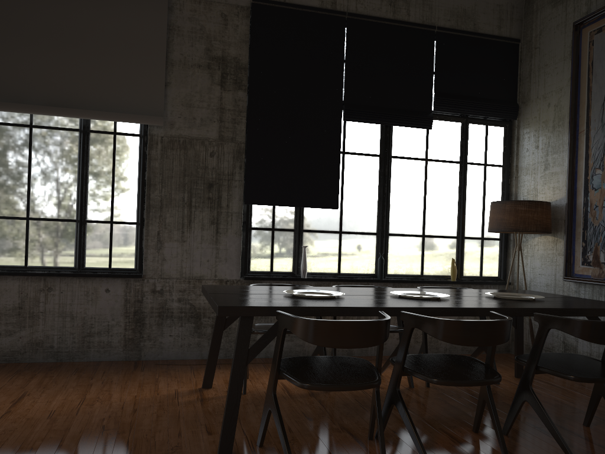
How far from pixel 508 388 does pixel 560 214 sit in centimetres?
238

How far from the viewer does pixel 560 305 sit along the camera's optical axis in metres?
4.43

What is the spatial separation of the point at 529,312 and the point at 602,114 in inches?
121

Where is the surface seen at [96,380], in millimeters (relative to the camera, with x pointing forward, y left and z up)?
(5204, 2046, -1356)

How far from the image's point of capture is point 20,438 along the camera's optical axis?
12.0 feet

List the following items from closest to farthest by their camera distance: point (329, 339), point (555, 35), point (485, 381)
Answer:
1. point (329, 339)
2. point (485, 381)
3. point (555, 35)

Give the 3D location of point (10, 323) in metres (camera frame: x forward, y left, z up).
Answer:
(5.76, 3.20, -0.88)

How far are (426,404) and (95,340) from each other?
3708mm

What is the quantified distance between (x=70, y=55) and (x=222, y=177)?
7.00 feet

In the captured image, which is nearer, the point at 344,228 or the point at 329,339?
the point at 329,339

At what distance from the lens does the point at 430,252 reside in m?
7.15

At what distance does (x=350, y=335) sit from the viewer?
3.18 m

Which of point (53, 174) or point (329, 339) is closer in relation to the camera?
point (329, 339)

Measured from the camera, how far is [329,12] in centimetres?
663

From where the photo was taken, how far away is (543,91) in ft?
22.7

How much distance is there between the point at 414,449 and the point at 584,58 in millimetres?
5059

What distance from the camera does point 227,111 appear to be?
20.7 feet

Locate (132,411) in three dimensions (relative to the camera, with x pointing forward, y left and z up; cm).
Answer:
(434, 141, -138)

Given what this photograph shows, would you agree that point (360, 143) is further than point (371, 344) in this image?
Yes

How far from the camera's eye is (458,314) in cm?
398

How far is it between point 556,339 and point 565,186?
190cm

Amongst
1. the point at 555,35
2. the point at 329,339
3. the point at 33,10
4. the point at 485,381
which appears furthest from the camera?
the point at 555,35

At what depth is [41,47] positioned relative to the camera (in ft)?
18.9
